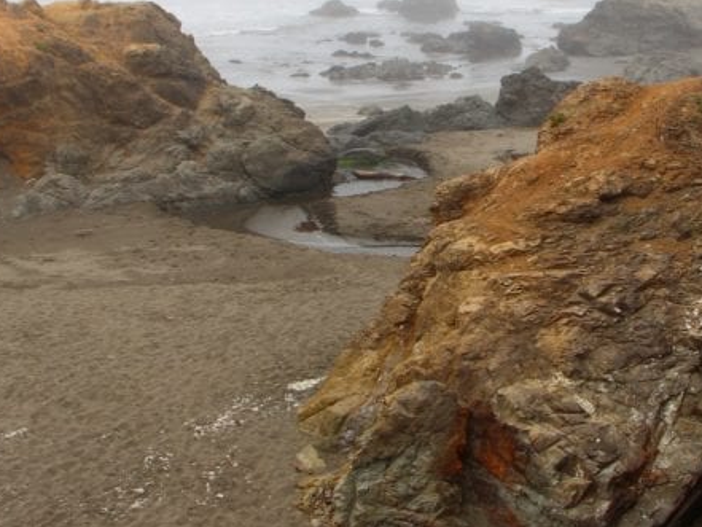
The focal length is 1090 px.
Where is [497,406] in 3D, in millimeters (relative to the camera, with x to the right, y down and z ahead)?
(1754, 1707, 12886)

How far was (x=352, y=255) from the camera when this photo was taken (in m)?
24.5

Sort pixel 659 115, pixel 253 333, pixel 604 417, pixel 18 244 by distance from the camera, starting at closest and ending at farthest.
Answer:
pixel 604 417 → pixel 659 115 → pixel 253 333 → pixel 18 244

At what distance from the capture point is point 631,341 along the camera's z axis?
13110 mm

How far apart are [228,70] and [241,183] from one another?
3127 cm

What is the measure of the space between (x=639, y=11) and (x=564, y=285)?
51.6m

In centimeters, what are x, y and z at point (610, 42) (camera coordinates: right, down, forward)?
(1487, -1267, 6090)

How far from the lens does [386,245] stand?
25.9m

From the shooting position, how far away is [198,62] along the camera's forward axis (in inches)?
1293

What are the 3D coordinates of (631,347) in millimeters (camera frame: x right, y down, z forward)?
(3428, 1032, 13065)

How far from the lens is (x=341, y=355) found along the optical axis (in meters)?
16.2

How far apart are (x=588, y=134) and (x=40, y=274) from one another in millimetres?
12336

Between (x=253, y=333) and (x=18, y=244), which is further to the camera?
(x=18, y=244)

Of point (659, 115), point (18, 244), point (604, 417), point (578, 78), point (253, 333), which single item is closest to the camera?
point (604, 417)

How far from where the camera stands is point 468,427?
13.2 m

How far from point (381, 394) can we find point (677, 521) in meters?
4.00

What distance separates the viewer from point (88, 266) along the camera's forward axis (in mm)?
23424

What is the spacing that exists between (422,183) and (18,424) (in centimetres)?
1642

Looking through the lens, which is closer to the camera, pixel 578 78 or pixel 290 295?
pixel 290 295

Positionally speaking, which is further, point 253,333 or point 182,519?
point 253,333

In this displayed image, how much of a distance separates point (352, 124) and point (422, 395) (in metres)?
24.1

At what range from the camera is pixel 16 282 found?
22.2 metres

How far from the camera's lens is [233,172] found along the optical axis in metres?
29.6
